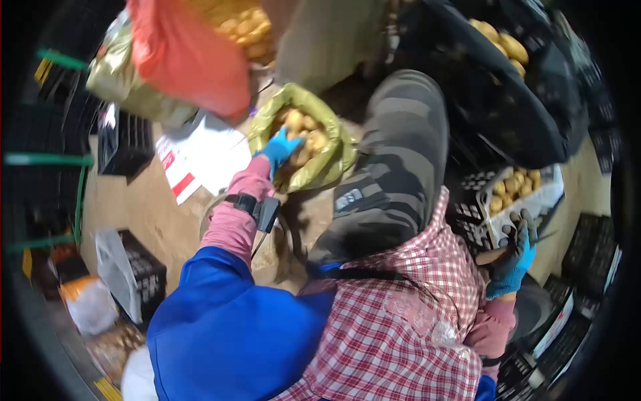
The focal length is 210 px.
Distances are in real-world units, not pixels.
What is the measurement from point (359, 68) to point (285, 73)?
255 mm

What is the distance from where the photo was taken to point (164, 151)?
0.853m

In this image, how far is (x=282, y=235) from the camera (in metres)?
0.767

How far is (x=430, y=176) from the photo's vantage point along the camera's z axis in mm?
283

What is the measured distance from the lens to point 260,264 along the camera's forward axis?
0.776 m

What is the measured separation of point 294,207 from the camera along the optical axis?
2.468ft

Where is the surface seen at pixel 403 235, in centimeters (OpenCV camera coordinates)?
(14.9, 6.4, 31.7)

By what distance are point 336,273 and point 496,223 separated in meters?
0.592

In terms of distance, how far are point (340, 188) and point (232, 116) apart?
65.3 centimetres

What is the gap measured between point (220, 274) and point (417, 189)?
0.970 ft

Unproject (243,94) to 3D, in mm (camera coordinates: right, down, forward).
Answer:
(-288, -421, 731)

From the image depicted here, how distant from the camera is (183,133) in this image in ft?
2.695

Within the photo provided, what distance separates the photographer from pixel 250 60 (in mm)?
652

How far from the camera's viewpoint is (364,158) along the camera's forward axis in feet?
1.009

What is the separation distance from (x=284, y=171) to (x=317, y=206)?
188 millimetres

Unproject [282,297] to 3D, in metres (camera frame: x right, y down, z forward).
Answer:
(-0.033, 0.102, 0.191)

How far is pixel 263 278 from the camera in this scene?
76.4 cm
